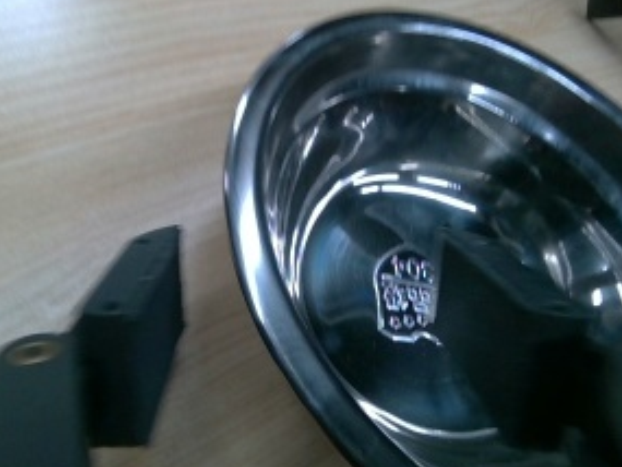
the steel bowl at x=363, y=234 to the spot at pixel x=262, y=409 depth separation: 3.1 centimetres.
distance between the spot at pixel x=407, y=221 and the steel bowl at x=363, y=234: 1.4 centimetres.
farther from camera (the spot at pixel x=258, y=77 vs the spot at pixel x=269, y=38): The spot at pixel x=269, y=38.
